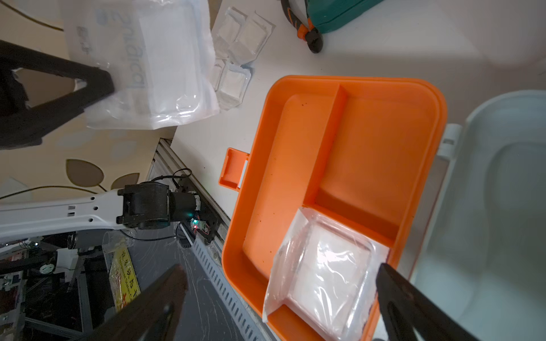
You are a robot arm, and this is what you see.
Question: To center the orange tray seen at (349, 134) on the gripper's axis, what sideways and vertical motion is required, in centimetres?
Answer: Move 6.6 cm right and 3.4 cm up.

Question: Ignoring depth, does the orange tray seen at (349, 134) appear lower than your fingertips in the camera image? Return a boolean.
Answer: False.

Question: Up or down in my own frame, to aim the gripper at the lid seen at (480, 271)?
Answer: The gripper should go down.

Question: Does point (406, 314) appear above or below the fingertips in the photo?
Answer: In the photo, point (406, 314) is below the fingertips.

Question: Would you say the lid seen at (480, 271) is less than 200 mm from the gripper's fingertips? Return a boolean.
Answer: true

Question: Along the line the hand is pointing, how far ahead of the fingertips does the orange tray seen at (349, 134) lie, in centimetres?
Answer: Around 11.0 cm forward.

